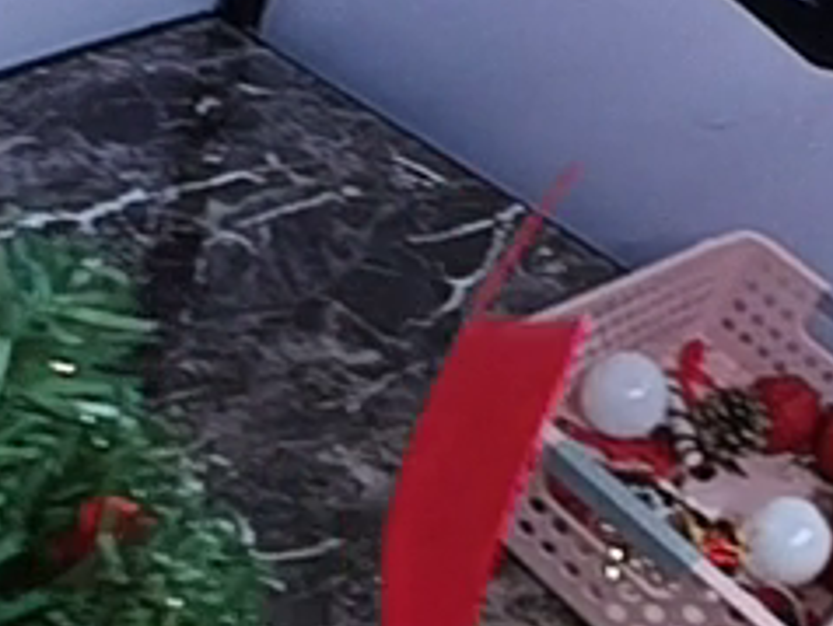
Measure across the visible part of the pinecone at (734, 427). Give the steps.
Real span ≈ 5.6 cm
Edges: (676, 449), (768, 415)
Apparent span = √((768 − 676)² + (449 − 415)²) = 98 px
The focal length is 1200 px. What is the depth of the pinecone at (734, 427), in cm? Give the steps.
Depth = focal length × real span ÷ apparent span = 1200 × 5.6 ÷ 98 = 68.6 cm
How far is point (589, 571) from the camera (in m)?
0.538
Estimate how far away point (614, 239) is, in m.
0.905
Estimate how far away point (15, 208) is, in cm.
63.6
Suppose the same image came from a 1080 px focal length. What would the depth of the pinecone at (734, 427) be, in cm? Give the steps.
Depth = focal length × real span ÷ apparent span = 1080 × 5.6 ÷ 98 = 61.7 cm
